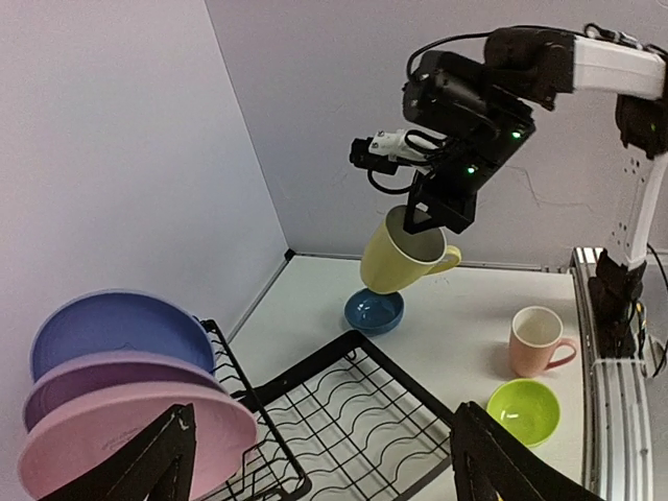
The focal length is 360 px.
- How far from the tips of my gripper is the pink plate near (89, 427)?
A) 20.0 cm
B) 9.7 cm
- A) 20.0 cm
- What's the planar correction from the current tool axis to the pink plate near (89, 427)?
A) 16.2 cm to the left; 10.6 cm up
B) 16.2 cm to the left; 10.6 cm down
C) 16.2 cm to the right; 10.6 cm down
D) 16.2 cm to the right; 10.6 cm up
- B) 16.2 cm to the left; 10.6 cm down
